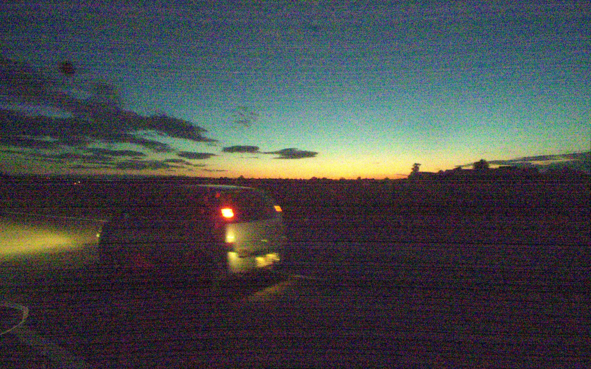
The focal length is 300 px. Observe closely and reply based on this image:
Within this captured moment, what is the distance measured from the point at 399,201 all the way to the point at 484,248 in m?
8.06

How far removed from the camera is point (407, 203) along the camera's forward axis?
52.3 feet

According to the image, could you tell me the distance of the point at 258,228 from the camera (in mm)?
3919

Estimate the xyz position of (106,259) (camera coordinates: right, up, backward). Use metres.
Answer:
(-4.28, -1.51, -6.80)

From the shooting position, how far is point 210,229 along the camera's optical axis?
433 cm

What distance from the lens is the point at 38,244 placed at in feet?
29.2

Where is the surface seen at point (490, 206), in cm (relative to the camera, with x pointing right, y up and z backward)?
(947, -78, -1474)

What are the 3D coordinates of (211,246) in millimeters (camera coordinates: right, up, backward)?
(-1199, -770, -4297)

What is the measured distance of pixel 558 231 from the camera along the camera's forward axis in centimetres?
1001

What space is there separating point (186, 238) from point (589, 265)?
315 inches

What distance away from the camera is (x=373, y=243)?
9.10m

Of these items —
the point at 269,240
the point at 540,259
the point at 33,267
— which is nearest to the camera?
the point at 269,240

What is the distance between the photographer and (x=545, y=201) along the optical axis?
47.3 ft

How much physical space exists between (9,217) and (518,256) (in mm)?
24952

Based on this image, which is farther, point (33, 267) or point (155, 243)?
point (33, 267)

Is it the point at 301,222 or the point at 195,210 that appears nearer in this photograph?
the point at 301,222

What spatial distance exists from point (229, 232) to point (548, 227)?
12157mm

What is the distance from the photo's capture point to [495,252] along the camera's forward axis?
25.1 feet

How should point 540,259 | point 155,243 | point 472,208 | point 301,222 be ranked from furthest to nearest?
point 472,208 → point 540,259 → point 155,243 → point 301,222

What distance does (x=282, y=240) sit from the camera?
3.84 m

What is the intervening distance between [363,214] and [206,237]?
9.95 metres

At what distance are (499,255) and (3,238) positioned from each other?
47.8 ft

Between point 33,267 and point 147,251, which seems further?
point 33,267
